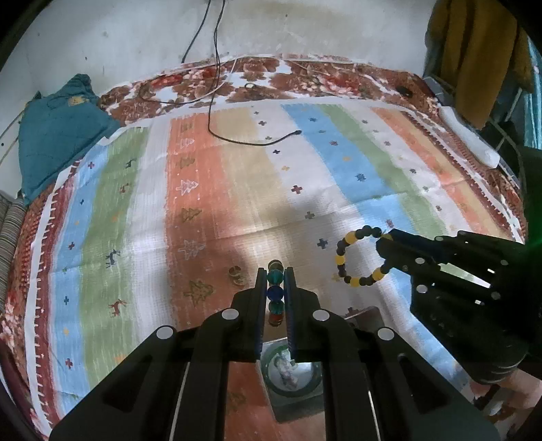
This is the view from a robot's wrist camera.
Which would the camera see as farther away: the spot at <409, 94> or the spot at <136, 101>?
the spot at <409, 94>
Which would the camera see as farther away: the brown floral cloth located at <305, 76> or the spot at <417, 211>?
the brown floral cloth located at <305, 76>
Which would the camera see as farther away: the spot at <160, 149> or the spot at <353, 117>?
the spot at <353, 117>
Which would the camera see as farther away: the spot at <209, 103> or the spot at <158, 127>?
the spot at <209, 103>
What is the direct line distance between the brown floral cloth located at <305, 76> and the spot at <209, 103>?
40.3 cm
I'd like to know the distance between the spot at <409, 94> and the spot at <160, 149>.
108.8 cm
